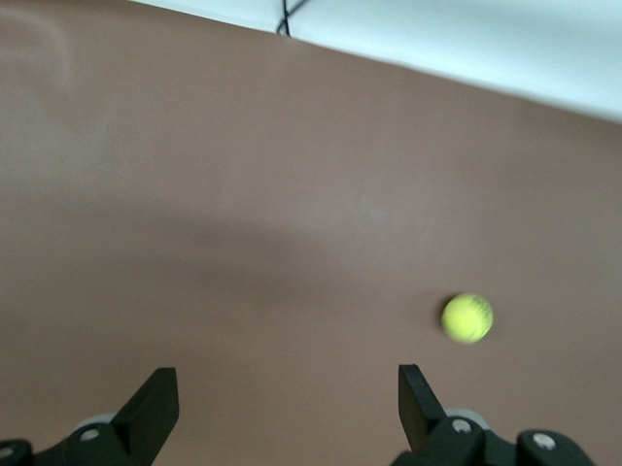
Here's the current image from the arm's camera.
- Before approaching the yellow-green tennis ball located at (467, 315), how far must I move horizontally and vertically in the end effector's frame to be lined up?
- right: 236 millimeters, down: 99 millimeters
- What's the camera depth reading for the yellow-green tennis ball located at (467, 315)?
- 538 millimeters
